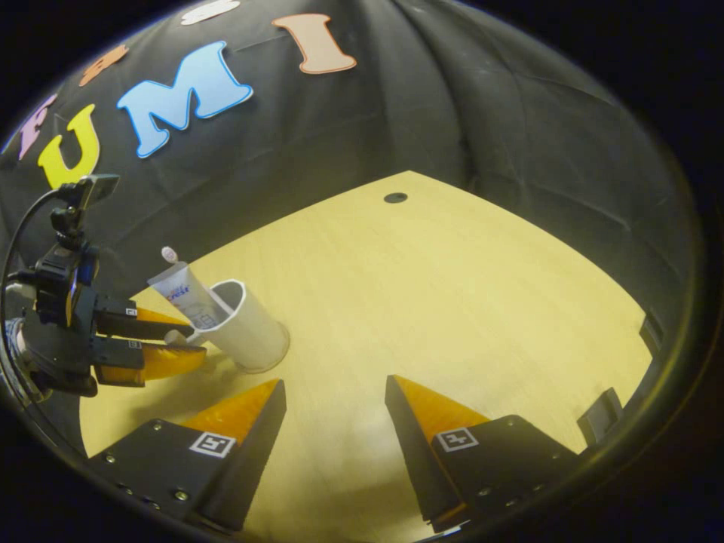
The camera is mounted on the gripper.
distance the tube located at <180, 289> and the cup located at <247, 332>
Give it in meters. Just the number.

0.086

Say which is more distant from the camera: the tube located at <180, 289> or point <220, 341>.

point <220, 341>

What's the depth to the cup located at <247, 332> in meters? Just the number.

0.221

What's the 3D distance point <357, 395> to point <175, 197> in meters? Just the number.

0.670

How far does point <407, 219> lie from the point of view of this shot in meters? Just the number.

0.451

